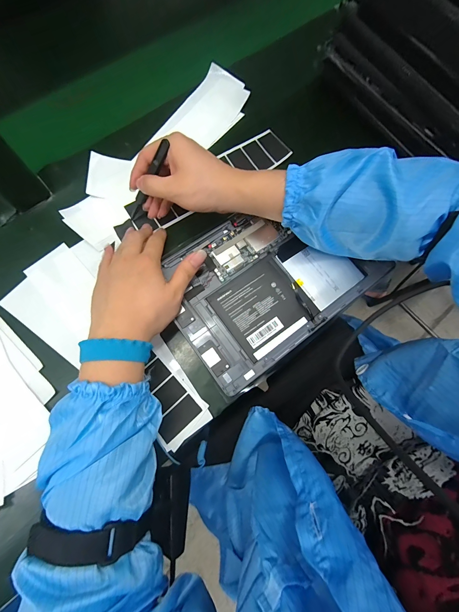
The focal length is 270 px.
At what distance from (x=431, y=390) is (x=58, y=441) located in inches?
12.70

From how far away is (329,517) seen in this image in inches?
7.70

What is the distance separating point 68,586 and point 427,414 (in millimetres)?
312

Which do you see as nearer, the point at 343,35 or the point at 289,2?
the point at 343,35

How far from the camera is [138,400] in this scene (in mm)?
236

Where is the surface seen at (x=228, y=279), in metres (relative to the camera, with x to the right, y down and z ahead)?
(-0.001, -0.031, 0.314)

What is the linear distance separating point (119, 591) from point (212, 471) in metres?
0.243

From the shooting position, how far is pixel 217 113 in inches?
15.96

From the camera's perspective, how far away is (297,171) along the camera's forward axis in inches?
10.70

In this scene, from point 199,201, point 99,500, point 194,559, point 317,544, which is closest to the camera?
point 317,544

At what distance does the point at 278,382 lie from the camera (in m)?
0.542

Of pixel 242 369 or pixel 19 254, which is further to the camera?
pixel 19 254

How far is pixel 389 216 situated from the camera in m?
0.250

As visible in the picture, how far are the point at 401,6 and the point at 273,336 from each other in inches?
14.89

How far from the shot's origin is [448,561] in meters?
0.153

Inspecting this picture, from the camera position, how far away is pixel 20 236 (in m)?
0.337

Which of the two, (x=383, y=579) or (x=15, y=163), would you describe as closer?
(x=383, y=579)

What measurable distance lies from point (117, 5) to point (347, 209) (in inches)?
34.74

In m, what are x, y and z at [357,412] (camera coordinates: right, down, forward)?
(0.158, 0.131, 0.330)

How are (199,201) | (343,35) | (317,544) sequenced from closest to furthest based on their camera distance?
(317,544), (199,201), (343,35)

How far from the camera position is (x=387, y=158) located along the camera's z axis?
238 millimetres

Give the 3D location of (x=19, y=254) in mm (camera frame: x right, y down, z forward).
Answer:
(-259, -63, 331)

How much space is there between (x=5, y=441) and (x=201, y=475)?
0.278 m
